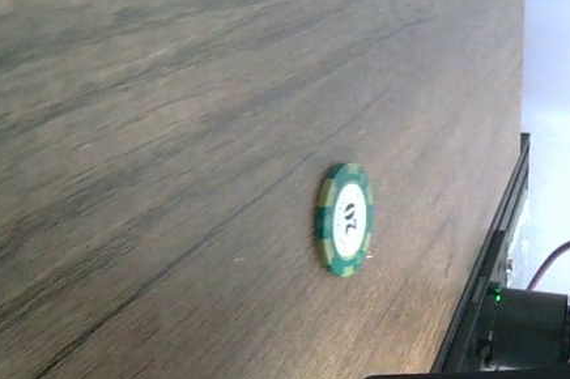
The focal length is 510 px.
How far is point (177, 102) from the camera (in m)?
0.106
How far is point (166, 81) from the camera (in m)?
0.103
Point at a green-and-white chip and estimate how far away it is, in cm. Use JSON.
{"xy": [345, 199], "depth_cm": 17.6}
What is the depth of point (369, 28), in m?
0.187
